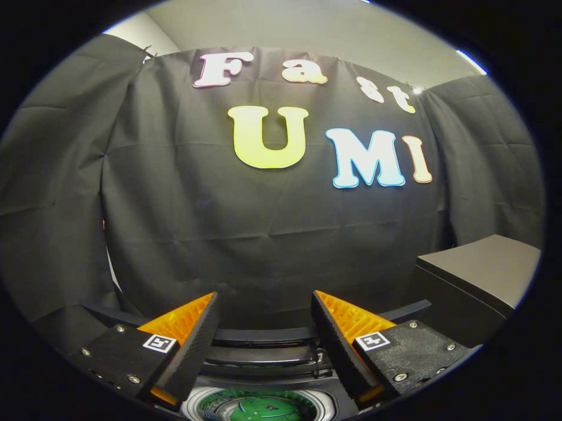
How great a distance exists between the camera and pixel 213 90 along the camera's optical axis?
63.5 centimetres

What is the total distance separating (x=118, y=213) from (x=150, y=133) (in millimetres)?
350

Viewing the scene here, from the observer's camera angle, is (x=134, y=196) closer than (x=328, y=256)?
Yes

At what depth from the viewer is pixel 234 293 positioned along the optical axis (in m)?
0.650

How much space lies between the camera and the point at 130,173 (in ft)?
1.628

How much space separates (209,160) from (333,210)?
1.685 ft

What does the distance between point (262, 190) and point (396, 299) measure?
0.929 meters

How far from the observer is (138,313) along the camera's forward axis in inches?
19.43

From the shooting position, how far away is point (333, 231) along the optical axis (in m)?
0.735

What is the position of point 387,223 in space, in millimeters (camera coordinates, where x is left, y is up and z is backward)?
(-477, -62, -761)

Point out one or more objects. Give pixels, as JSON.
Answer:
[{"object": "dark grey box-like cabinet", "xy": [480, 281]}]

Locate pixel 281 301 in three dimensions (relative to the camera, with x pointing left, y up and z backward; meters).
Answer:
(-0.008, -0.423, -0.699)

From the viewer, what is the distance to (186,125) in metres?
0.593

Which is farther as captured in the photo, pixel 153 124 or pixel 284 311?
pixel 284 311

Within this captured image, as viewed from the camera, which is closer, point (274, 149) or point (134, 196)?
point (134, 196)

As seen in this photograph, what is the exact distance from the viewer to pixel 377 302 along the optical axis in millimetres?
767

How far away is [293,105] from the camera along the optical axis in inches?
28.34

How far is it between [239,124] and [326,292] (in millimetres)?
865
